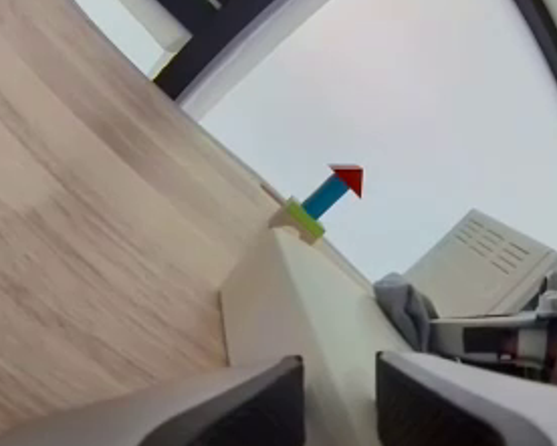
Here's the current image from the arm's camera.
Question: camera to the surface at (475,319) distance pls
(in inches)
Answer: 7.8 in.

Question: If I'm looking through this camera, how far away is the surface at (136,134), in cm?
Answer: 27.7 cm.

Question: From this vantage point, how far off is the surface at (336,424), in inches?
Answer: 4.2 in.

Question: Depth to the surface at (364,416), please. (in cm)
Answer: 10.8 cm.

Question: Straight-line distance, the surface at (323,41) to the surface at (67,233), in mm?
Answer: 838 mm.

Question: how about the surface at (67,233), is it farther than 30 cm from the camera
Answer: No.

